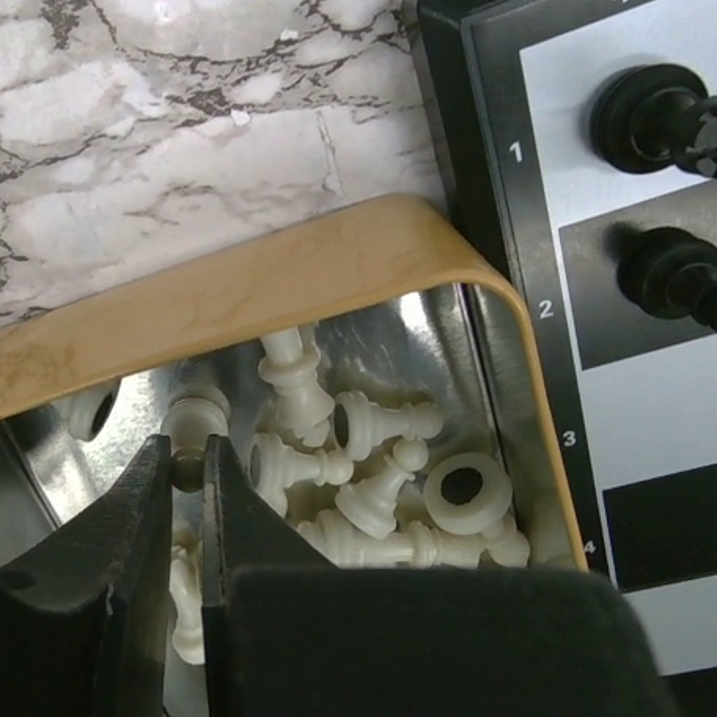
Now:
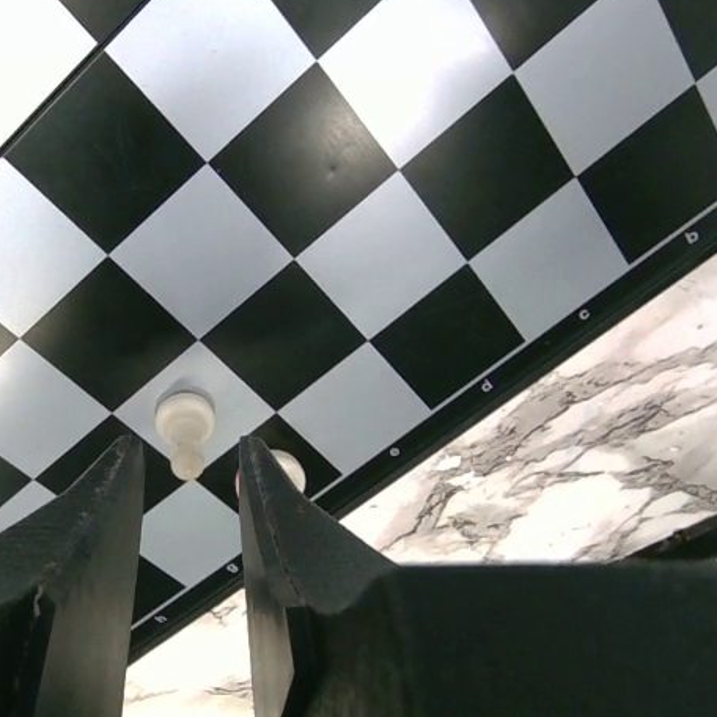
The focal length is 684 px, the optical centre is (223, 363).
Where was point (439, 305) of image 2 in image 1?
out of view
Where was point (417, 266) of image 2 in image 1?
out of view
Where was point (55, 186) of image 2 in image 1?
out of view
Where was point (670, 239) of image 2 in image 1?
out of view
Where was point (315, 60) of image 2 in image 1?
out of view
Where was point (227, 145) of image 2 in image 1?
out of view
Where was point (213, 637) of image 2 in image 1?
out of view
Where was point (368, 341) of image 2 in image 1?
out of view
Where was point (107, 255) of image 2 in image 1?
out of view
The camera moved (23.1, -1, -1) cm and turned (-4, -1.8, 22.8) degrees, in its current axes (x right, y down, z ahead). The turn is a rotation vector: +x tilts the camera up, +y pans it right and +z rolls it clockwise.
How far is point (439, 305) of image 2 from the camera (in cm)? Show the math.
Same point in image 1: out of view, so can't triangulate
Depth ≈ 17.6 cm
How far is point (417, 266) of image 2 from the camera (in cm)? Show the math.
Same point in image 1: out of view, so can't triangulate
Depth ≈ 17.0 cm
